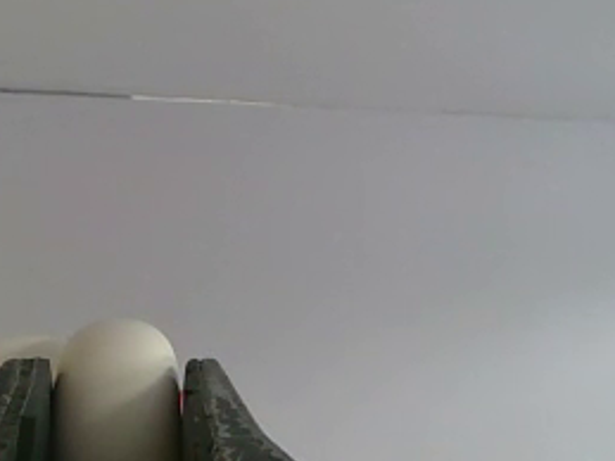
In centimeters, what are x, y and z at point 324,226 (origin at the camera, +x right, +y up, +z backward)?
(1.3, 0.3, -84.8)

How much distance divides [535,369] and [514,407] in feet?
0.13

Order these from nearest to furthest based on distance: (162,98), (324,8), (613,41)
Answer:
(324,8) → (613,41) → (162,98)

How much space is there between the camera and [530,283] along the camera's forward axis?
87.2 cm

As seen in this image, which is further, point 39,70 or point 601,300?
point 601,300

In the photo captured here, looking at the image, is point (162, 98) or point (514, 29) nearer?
point (514, 29)

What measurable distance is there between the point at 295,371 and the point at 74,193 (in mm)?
250

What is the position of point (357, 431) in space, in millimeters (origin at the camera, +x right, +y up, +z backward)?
(40, -169, -796)

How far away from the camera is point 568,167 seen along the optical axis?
0.91 meters

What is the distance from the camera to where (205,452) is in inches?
4.04

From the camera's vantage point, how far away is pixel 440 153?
894mm

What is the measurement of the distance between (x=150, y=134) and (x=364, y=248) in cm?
22.0

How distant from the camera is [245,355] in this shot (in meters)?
0.80

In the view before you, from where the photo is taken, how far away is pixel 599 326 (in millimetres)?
874

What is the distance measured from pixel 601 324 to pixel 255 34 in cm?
40.9

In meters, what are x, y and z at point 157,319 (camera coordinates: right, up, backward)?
(-0.129, -0.077, -0.788)

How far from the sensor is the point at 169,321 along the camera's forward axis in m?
0.79

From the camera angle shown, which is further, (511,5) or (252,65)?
(252,65)

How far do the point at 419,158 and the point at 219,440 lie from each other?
0.80 m

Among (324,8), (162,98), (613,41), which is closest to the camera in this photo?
(324,8)

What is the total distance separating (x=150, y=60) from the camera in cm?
78.4

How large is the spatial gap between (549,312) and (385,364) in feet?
0.53

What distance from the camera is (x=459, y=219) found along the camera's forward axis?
2.875 ft
